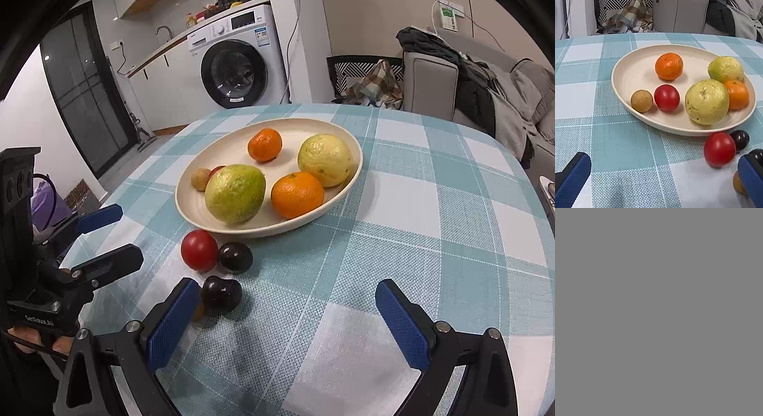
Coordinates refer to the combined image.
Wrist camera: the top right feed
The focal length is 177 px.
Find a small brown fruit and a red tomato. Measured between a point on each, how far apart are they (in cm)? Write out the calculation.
Small brown fruit: pixel (641, 101), depth ≈ 18.9 cm
Red tomato: pixel (667, 97), depth ≈ 19.3 cm
Offset in the image plane ≈ 2.8 cm
Depth offset = 19.3 − 18.9 = 0.4 cm
Straight-line distance = √(offset in the image plane² + depth offset²) = √(2.8² + 0.4²) = 2.8 cm
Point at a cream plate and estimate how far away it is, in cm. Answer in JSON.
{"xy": [634, 70], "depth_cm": 26.3}
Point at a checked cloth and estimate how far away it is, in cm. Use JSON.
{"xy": [583, 124], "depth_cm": 18.6}
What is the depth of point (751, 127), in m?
0.206
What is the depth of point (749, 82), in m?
0.236
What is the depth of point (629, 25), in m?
1.339
